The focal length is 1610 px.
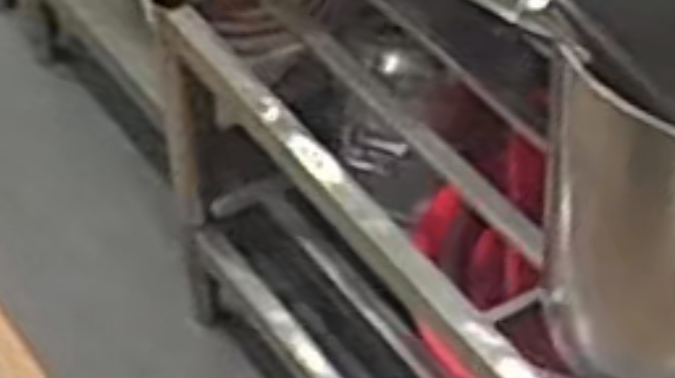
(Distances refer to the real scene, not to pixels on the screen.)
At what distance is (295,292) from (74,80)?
51.8 cm

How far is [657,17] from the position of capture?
46.43 inches

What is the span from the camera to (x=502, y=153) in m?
1.568

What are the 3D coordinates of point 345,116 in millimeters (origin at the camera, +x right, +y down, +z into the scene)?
(8, -74, 1664)

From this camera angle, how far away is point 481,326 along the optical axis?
1.226m

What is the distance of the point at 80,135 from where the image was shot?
79.01 inches

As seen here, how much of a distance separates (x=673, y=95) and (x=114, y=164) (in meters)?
0.934

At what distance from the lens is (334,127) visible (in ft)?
5.517

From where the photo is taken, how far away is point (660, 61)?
1196 millimetres

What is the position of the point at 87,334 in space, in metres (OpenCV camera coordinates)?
(-0.289, 0.170, 1.903)

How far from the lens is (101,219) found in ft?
6.428

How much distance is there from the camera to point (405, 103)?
5.325 ft

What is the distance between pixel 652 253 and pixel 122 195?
0.903 m

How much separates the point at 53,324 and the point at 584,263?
853 mm

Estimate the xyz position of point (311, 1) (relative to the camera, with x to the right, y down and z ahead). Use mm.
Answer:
(-26, -186, 1601)

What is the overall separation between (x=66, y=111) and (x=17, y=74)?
9.0 centimetres

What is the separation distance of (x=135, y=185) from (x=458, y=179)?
707 mm

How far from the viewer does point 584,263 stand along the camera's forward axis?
1.228 meters
